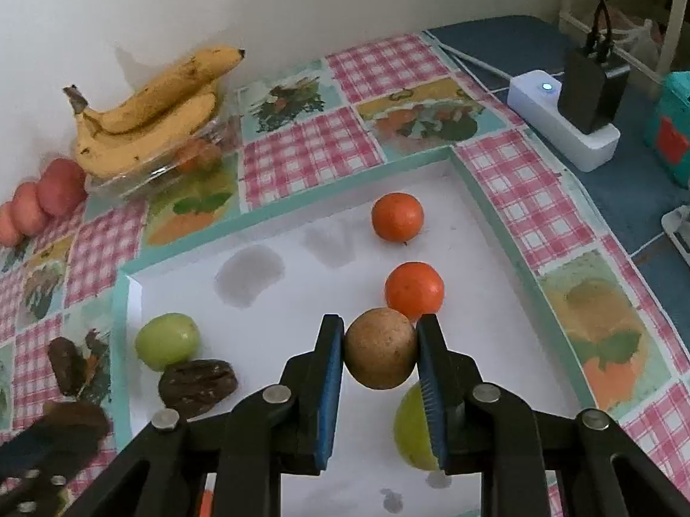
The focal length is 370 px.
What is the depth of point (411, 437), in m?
0.158
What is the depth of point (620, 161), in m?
0.271
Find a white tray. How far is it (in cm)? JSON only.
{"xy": [369, 498], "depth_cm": 16.7}
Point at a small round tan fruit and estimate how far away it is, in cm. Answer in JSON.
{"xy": [378, 339], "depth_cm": 10.6}
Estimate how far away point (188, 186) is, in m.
0.336
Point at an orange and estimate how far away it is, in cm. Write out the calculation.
Pixel: (414, 286)
Edges: (390, 274), (441, 305)
Span in the image = sqrt((441 - 390)**2 + (305 - 274)**2) = 60 px
True span ~ 3.4 cm
Depth = focal length * true span / span in the image = 370 * 3.4 / 60 = 21.0 cm
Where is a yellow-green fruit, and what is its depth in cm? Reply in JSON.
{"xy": [411, 436], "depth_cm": 15.9}
